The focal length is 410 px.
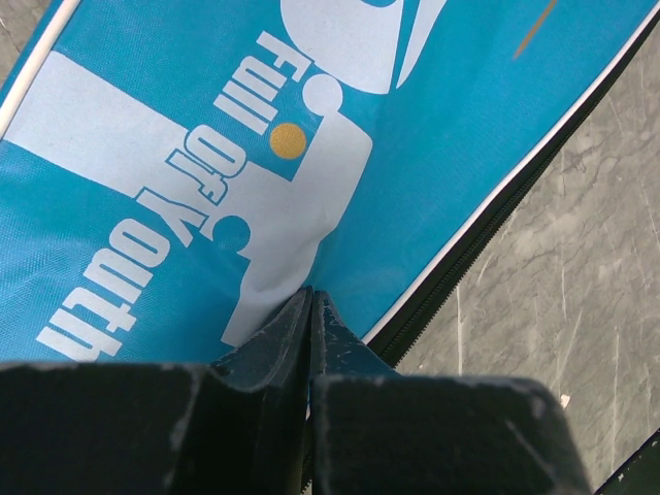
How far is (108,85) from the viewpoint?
0.119 m

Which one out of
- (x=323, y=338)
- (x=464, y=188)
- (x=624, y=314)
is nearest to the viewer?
(x=323, y=338)

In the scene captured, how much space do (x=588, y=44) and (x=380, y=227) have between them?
0.439ft

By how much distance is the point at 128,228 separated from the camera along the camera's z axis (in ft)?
0.397

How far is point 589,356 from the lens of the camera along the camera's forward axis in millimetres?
242

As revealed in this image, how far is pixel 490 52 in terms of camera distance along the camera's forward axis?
0.165 metres

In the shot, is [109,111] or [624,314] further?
[624,314]

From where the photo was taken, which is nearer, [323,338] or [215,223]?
[323,338]

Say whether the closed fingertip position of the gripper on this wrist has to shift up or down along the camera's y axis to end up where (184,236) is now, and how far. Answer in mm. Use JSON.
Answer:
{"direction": "up", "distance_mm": 22}

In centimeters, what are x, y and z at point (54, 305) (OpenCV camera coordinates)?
(-7.9, 1.6, 11.5)

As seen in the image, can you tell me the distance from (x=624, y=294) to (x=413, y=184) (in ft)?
0.612

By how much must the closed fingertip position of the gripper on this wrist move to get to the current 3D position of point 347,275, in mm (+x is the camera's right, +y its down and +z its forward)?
(13, -8, 6)

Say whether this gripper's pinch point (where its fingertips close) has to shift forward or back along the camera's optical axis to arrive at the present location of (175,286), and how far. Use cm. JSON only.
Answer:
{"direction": "back", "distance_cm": 2.5}

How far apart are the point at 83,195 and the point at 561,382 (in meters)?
0.256

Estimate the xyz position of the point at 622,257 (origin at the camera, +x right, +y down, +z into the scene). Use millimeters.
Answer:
(183, 4, 248)

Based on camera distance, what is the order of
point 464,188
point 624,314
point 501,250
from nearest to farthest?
point 464,188 < point 501,250 < point 624,314

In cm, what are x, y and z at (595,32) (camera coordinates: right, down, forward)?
(12.3, -10.0, 18.4)

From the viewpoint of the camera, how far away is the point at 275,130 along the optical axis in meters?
0.133

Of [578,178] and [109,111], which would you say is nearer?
[109,111]

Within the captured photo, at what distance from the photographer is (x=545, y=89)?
17.7 centimetres

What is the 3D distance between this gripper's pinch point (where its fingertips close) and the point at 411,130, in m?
0.074

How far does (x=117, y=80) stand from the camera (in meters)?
0.120

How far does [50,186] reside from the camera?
115 millimetres

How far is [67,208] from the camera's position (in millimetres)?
116

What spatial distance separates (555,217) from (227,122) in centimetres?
18.5
